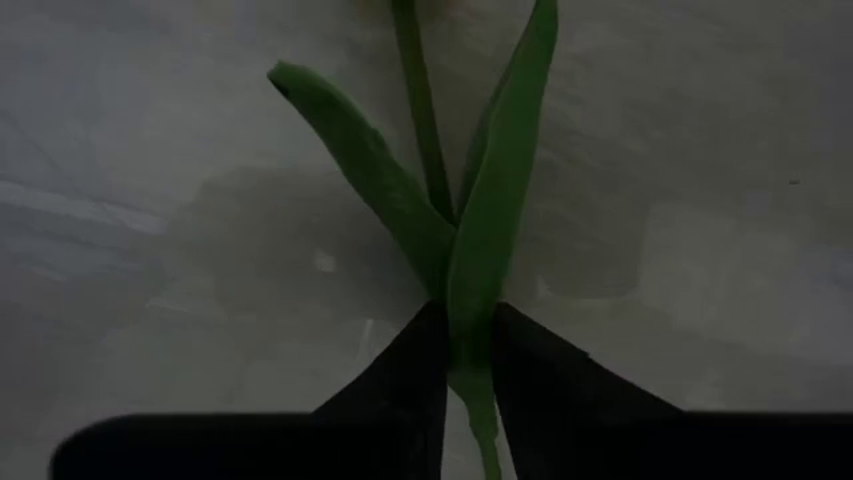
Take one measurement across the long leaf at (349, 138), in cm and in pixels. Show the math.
Physical size ≈ 5.7 cm
Endpoints: (295, 65), (446, 267)
Size in the image = √((446 - 295)² + (267 - 65)²) = 252 px
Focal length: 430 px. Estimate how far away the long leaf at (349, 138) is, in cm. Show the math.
Distance from the camera = focal length · physical size / size in the image = 430 · 5.7 / 252 = 9.7 cm
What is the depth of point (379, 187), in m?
0.100
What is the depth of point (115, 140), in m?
0.098
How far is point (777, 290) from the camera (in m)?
0.117
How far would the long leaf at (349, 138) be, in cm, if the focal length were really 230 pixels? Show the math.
Distance from the camera = focal length · physical size / size in the image = 230 · 5.7 / 252 = 5.2 cm
